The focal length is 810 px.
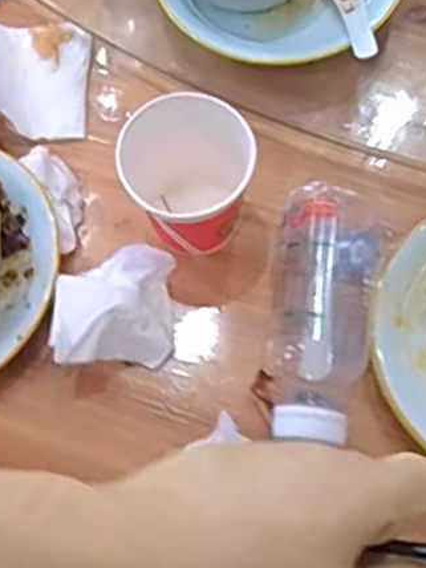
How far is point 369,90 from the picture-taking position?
1.811 feet

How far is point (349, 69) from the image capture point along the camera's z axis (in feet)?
1.819

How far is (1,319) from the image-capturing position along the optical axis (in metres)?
0.500

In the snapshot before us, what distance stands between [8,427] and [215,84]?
25.8cm

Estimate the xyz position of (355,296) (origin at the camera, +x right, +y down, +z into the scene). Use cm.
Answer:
(8.7, 0.7, 50.1)

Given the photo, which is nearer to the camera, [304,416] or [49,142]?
[304,416]

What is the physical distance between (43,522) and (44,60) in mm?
351

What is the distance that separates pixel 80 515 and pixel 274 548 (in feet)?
0.249

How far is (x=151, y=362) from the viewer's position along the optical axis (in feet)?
1.630

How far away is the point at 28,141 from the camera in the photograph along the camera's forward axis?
21.37 inches

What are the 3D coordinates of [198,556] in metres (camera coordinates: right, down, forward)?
(-0.005, 0.102, 0.320)

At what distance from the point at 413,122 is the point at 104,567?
362 millimetres

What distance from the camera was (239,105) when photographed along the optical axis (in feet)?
1.772

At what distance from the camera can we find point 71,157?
0.544 metres

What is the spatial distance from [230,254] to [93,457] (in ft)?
0.484

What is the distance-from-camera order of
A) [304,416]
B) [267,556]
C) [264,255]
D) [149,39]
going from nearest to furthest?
1. [267,556]
2. [304,416]
3. [264,255]
4. [149,39]

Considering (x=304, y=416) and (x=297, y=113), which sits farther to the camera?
(x=297, y=113)

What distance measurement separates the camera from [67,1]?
0.585m

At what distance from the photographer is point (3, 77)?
1.832 feet

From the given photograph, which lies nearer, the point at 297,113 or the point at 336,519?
the point at 336,519

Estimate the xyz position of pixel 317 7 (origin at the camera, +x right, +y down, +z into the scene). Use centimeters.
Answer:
(7.1, -18.8, 53.4)

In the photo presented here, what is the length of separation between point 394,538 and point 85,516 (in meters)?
0.126

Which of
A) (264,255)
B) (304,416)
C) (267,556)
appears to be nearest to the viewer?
(267,556)
